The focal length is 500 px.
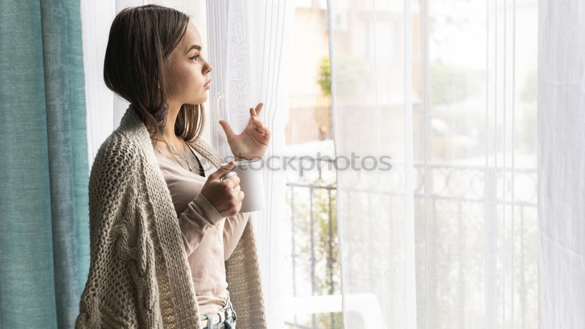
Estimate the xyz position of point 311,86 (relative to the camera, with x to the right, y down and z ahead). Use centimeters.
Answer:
(6, -23, 146)

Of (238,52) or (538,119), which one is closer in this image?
(538,119)

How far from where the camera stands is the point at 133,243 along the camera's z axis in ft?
3.06

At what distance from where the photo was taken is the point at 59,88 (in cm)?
142

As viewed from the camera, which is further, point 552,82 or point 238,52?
point 238,52

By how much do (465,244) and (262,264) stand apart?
19.7 inches

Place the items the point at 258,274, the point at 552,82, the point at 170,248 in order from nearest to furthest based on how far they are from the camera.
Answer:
1. the point at 552,82
2. the point at 170,248
3. the point at 258,274

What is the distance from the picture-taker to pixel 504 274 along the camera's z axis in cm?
88

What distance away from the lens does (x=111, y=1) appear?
145 cm

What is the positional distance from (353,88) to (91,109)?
0.90m

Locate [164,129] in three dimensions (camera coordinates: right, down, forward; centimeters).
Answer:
(-28, -8, 108)

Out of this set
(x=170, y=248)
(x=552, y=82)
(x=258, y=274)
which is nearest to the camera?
(x=552, y=82)

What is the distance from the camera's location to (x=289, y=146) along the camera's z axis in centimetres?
129

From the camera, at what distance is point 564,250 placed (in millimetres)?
805

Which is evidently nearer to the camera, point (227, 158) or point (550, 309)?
point (550, 309)

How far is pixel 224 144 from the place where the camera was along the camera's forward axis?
1.26m

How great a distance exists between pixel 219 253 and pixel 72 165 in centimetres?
68

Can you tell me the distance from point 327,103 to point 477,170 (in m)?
0.69

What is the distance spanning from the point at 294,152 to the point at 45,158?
79 centimetres

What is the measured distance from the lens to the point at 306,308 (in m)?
1.37

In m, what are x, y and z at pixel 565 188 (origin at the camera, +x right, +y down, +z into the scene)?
(0.44, 0.04, 0.80)

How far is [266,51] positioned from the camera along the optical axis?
114cm

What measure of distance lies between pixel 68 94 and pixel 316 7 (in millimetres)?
760
